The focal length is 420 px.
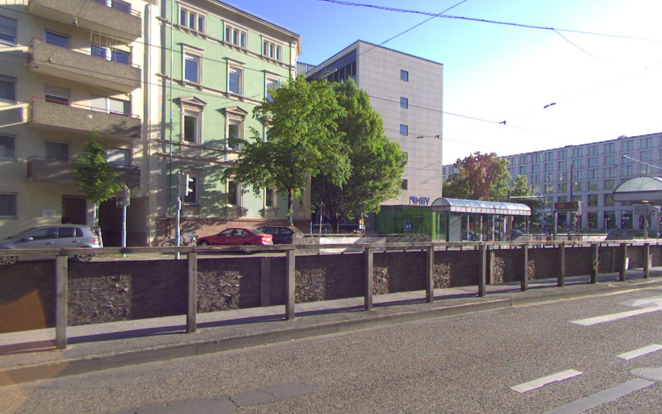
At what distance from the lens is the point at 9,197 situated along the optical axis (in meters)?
20.4

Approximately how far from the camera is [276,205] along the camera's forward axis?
3253cm

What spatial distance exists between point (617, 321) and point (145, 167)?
2459 cm

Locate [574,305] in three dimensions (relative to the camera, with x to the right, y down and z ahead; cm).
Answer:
(447, 174, 787)

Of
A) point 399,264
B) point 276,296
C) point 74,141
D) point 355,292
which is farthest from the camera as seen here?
point 74,141

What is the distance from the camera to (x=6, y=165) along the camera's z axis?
20124mm

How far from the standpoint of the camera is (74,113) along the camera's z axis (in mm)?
21114

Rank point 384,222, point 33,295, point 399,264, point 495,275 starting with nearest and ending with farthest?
point 33,295 < point 399,264 < point 495,275 < point 384,222

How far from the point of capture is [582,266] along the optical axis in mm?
10667

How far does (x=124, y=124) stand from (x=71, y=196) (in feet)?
26.0

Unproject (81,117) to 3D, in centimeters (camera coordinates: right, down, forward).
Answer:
(-1292, -444, 2138)

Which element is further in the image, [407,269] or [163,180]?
[163,180]

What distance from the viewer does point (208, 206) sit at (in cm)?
2832

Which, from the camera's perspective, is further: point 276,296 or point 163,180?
point 163,180

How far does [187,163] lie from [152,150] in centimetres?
243

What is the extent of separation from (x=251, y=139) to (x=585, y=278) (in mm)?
21646

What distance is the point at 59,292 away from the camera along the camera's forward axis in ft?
14.4

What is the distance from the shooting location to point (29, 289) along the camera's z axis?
4.29 metres

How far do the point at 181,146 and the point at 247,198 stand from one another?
5978 millimetres

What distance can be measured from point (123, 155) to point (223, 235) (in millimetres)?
7728

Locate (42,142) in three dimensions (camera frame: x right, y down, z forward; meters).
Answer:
(-15.11, -3.22, 21.46)

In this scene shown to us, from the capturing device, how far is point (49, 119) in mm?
20268

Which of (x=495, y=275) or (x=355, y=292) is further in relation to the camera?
(x=495, y=275)
